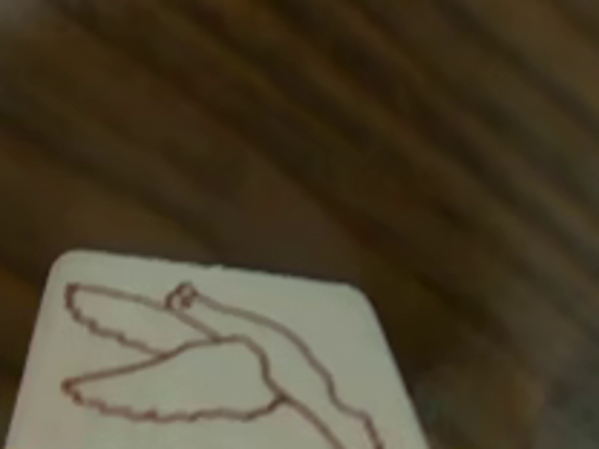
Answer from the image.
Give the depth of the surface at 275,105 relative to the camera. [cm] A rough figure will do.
Roughly 8 cm from the viewpoint.
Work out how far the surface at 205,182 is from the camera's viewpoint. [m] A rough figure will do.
Roughly 0.08 m from the viewpoint.
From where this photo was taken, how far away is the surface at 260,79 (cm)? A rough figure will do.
Its depth is about 8 cm.
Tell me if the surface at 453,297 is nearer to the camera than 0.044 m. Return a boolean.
false
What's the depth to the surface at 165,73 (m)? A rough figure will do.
0.08 m or so.
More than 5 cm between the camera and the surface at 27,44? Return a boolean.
true
